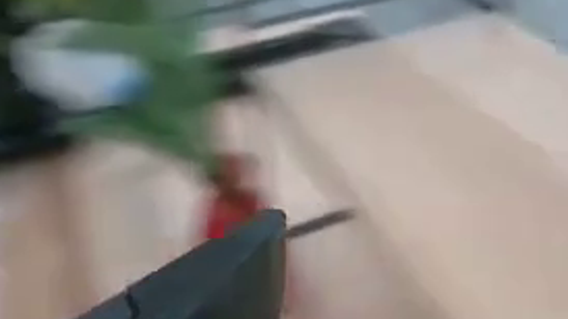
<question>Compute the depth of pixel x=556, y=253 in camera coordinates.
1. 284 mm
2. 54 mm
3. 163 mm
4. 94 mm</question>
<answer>1.</answer>
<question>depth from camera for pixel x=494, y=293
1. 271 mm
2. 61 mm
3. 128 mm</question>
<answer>1.</answer>
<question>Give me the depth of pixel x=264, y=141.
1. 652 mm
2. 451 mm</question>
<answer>1.</answer>
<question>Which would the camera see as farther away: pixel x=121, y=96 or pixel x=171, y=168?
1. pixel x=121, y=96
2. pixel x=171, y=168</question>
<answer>2.</answer>
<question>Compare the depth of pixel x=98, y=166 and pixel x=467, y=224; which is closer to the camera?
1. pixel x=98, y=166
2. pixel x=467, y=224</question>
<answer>2.</answer>
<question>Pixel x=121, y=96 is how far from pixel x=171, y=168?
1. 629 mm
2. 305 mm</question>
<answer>2.</answer>
